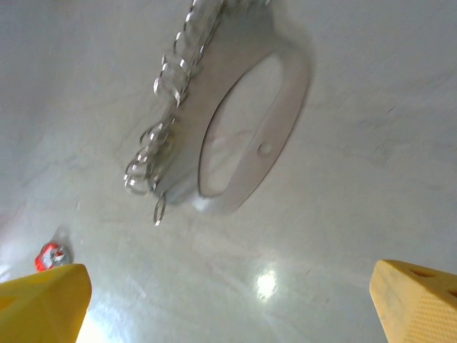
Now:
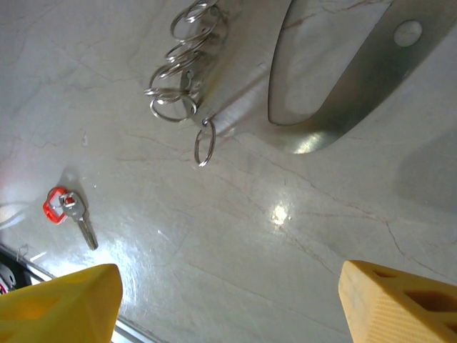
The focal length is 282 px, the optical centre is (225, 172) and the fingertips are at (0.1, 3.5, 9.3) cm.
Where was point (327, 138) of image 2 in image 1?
[233, 206]
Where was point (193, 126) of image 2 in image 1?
[154, 197]
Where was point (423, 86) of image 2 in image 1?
[276, 177]
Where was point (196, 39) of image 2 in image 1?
[155, 145]
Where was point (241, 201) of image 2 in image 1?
[185, 250]
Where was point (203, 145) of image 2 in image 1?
[160, 210]
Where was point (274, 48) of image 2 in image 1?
[200, 153]
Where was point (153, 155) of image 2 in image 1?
[127, 217]
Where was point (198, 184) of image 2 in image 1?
[157, 239]
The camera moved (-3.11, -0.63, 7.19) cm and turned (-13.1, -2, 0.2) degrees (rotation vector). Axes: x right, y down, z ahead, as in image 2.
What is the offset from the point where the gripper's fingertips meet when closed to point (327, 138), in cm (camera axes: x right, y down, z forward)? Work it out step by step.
Same point in image 1: (233, 206)
Lens distortion: small
Corrected for the turn = (233, 206) rotated by (13.1, 2, -0.2) degrees = (243, 141)
Parallax in x = 243 - 327 = -84 px
Pixels from centre = 243 - 225 = 18 px
Depth = (focal length × move right - pixels from centre × move ahead) / parallax = (282 × (-3.11) - 18 × 7.19) / (-84) = (-877.02 - 129.42) / (-84) = -1006.44 / (-84) = 12.0 cm
Right of the camera = (x - centre x) × depth / focal length = (327 - 225) × 12.0 / 282 = 4.3 cm
Down from the camera = (y - centre y) × depth / focal length = (138 - 172) × 12.0 / 282 = -1.4 cm
From the fingertips = (right, down, depth) - fingertips = (4.3, -1.4, 12.0) - (0.1, 3.5, 9.3) = (4.2, -4.9, 2.7) cm
Between the fingers? no
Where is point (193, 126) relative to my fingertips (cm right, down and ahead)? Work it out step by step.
Same point in image 1: (154, 197)
Lens distortion: small
Corrected for the turn = (154, 197) rotated by (13.1, 2, -0.2) degrees = (164, 132)
Parallax in x = 164 - 193 = -29 px
Pixels from centre = 164 - 225 = -61 px
Depth = (focal length × move right - pixels from centre × move ahead) / parallax = (282 × (-3.11) - (-61) × 7.19) / (-29) = (-877.02 - (-438.59)) / (-29) = -438.43 / (-29) = 15.1 cm
Right of the camera = (x - centre x) × depth / focal length = (193 - 225) × 15.1 / 282 = -1.7 cm
Down from the camera = (y - centre y) × depth / focal length = (126 - 172) × 15.1 / 282 = -2.5 cm
From the fingertips = (right, down, depth) - fingertips = (-1.7, -2.5, 15.1) - (0.1, 3.5, 9.3) = (-1.8, -6.0, 5.8) cm
Between the fingers? no
